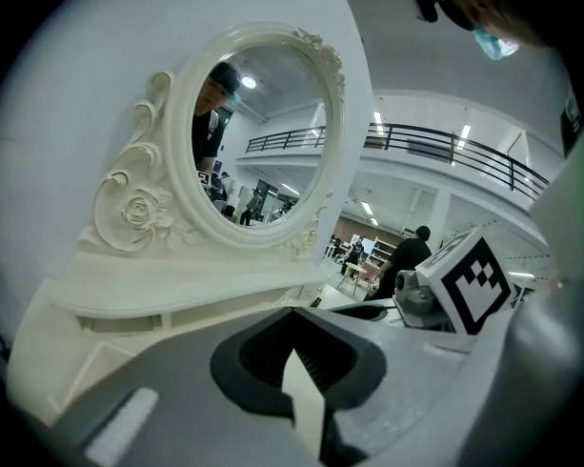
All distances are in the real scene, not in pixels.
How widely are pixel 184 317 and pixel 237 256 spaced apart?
0.190 meters

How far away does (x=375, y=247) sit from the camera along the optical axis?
4.401 metres

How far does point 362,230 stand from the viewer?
4.604m

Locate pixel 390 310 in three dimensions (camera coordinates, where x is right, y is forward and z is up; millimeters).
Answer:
(99, 118, -76)

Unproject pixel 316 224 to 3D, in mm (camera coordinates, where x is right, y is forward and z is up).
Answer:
(101, 581, 37)

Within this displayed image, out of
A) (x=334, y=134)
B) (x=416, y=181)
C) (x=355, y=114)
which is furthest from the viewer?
(x=416, y=181)

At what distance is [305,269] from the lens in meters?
0.536

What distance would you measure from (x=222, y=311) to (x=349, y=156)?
816 mm

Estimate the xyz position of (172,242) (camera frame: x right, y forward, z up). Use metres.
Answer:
(-0.233, 0.234, -0.017)

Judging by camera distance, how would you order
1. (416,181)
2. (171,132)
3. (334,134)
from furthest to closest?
(416,181)
(334,134)
(171,132)

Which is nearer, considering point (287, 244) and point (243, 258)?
point (243, 258)

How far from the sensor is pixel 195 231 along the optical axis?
10.43 inches

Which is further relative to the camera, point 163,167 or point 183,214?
point 183,214

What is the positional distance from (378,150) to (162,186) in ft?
10.209

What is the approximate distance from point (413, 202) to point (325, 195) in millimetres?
3529

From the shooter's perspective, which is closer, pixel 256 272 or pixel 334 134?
pixel 256 272

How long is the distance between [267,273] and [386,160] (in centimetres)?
287.8

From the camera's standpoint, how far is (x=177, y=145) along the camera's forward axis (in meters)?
0.177

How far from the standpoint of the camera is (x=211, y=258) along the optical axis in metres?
0.307

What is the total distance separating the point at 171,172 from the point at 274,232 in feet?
0.966

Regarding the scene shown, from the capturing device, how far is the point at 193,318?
0.231 m

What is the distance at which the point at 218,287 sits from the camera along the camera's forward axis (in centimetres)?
24.0

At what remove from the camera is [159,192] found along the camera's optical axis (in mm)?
191
